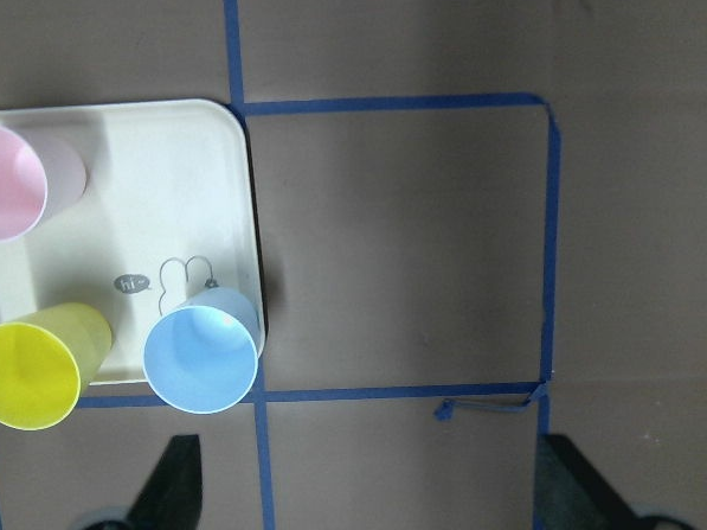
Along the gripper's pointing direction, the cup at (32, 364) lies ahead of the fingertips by 9.7 in.
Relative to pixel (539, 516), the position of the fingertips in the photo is higher.
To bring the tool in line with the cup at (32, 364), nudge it left.
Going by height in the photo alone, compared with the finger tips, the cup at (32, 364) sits higher.
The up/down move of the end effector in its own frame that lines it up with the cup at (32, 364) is 2.3 in down.
